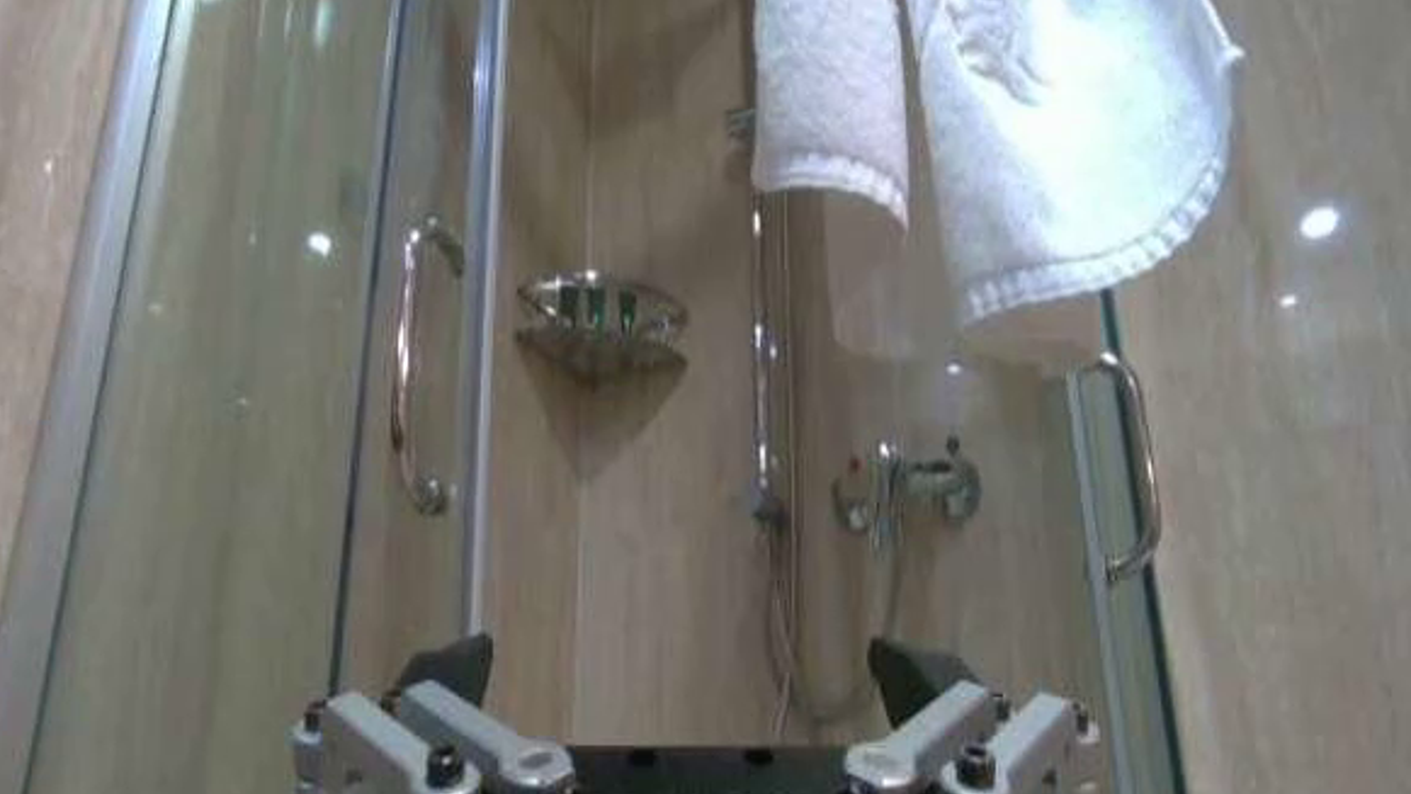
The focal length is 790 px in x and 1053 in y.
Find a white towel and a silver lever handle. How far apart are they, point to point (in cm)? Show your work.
White towel: pixel (824, 32), depth ≈ 45.8 cm
Silver lever handle: pixel (426, 494), depth ≈ 49.1 cm
Difference across the image ≈ 31.5 cm
Depth difference = 49.1 - 45.8 = 3.3 cm
Straight-line distance = √(difference across the image² + depth difference²) = √(31.5² + 3.3²) = 31.7 cm
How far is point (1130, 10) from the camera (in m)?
0.470
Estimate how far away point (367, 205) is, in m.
0.547
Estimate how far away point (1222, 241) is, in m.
0.984
